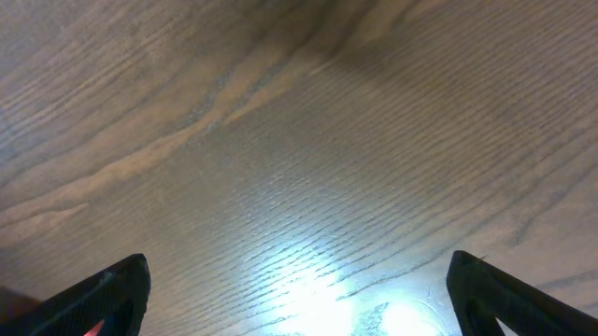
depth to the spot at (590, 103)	202mm
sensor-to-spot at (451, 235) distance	222mm
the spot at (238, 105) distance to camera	231mm
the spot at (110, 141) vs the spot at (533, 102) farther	the spot at (110, 141)
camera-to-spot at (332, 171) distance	228mm
